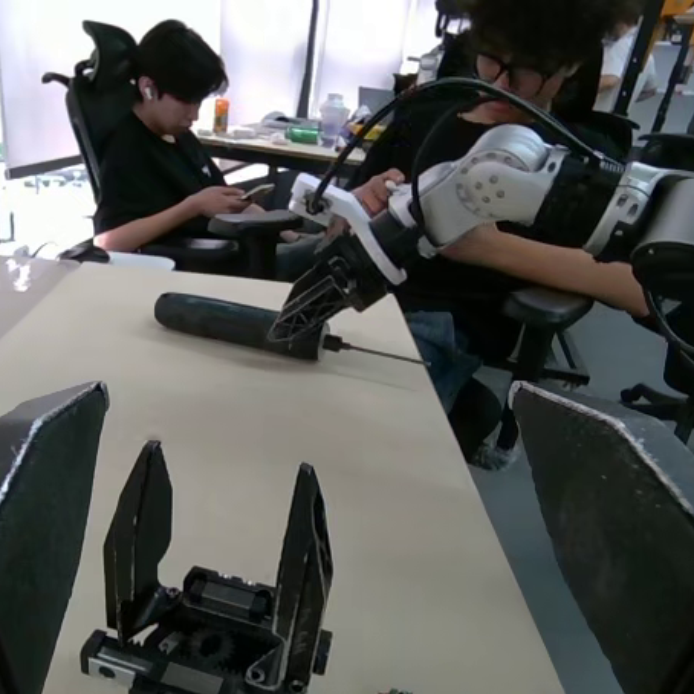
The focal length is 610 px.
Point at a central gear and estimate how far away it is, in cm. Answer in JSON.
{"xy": [211, 645], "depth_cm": 21.1}
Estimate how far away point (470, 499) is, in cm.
38.4
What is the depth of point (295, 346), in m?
0.548
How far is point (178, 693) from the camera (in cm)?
18.9
